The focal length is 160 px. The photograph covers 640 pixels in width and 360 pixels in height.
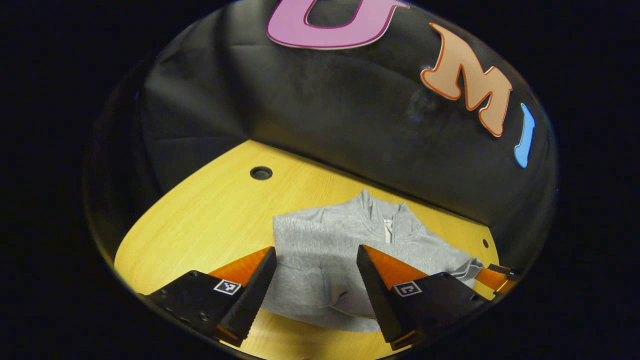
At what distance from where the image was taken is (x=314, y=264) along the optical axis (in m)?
0.20

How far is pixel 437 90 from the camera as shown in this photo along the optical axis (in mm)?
217

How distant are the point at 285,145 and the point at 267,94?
0.534 ft

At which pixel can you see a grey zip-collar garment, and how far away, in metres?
(340, 225), 0.271 metres

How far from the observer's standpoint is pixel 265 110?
350 mm

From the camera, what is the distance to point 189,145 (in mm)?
369

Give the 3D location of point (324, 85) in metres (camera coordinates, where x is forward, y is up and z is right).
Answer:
(0.282, 0.237, 0.010)

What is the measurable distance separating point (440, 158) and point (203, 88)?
671mm

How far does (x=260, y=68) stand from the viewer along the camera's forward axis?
269mm

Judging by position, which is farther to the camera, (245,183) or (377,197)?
(377,197)

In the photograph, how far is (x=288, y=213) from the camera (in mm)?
266

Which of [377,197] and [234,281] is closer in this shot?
[234,281]

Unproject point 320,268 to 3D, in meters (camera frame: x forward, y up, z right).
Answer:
(0.192, -0.133, 0.001)

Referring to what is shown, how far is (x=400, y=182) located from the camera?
382 millimetres

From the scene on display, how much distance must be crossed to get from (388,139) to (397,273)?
318mm

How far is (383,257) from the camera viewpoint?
0.385ft

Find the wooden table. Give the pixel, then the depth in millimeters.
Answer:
(210, 215), 216 millimeters

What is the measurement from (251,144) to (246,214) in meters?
0.26
